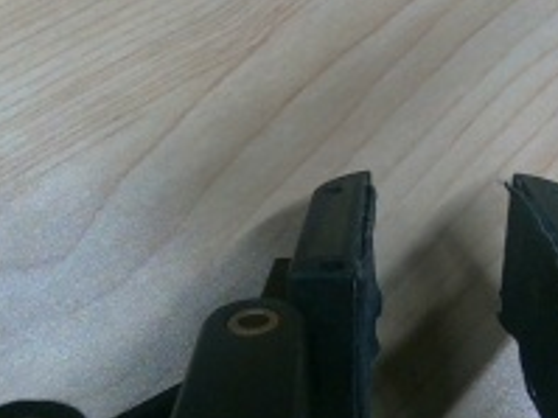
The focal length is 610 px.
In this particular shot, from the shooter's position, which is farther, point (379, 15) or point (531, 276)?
point (379, 15)

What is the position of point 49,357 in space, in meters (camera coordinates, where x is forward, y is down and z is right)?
(0.110, 0.025, -0.038)

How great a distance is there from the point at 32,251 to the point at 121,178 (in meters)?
0.020

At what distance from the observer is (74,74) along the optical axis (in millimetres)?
128

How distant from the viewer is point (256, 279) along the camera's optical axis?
0.364 ft

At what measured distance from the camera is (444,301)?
106 mm

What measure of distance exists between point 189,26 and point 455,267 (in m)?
0.073

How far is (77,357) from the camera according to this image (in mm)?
110

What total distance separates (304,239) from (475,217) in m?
0.047

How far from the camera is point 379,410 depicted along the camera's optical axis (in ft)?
0.334

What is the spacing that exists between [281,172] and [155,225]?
0.082ft

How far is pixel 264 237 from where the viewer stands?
0.372 feet

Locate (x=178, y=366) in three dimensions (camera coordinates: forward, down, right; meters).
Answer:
(0.108, 0.027, -0.017)

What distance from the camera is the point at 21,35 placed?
0.433ft

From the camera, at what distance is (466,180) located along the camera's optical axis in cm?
11.3

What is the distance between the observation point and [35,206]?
0.392 feet

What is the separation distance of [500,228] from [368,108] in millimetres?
35

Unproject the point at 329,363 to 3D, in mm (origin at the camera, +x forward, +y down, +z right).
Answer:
(74, 19, 6)

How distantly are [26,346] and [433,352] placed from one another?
0.070 m

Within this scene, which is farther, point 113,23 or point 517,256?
point 113,23
